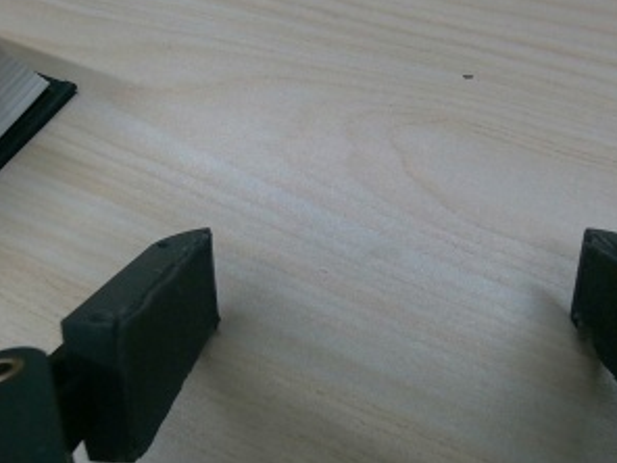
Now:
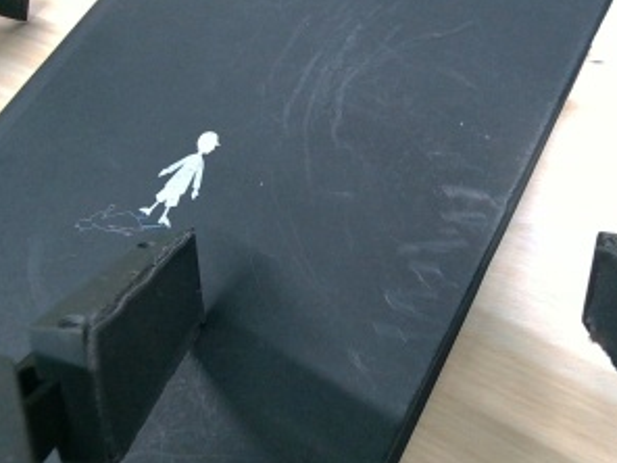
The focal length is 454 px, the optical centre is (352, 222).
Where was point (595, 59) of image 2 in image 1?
[465, 74]
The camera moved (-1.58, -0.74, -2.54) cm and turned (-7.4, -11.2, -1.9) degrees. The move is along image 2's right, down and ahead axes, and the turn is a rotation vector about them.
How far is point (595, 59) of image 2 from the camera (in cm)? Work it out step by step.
In image 1: (465, 74)
Lens distortion: small
With the camera's turn undone = (465, 74) rotated by (7.4, 11.2, 1.9) degrees = (582, -3)
Parallax in y = -3 - 59 = -62 px
Pixels from centre = -3 - 222 = -225 px
Depth = (focal length * move down - pixels from centre * move ahead) / parallax = (454 * (-0.74) - (-225) * (-2.54)) / (-62) = (-335.96 - 571.5) / (-62) = -907.46 / (-62) = 14.6 cm
